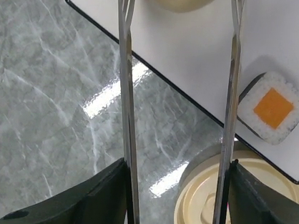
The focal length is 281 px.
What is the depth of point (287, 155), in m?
0.213
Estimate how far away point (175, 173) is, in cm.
24.7
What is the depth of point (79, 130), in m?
0.237
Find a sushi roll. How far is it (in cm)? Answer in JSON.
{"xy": [274, 107], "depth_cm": 19.0}
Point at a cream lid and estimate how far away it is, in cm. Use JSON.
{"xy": [271, 177], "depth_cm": 23.5}
